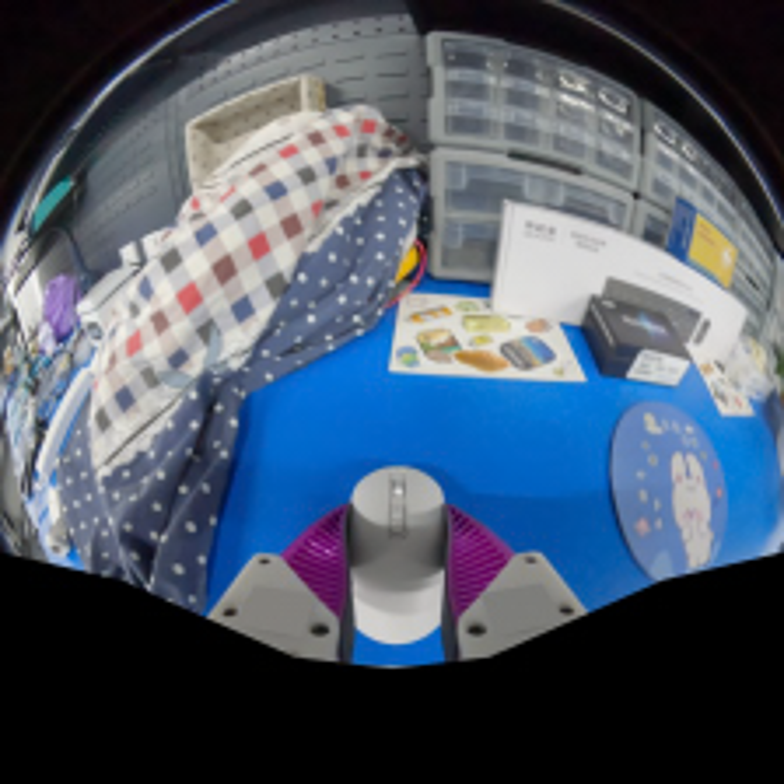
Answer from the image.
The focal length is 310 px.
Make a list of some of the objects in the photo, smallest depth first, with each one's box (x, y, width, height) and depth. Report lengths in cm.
1. navy polka dot cloth: [56, 168, 368, 444], 15.8 cm
2. checkered cloth: [91, 105, 333, 371], 20.3 cm
3. black small box: [581, 298, 109, 87], 24.7 cm
4. white cardboard box: [490, 203, 256, 157], 29.2 cm
5. clear plastic drawer organizer: [430, 147, 204, 133], 29.8 cm
6. sticker sheet: [388, 294, 196, 88], 33.3 cm

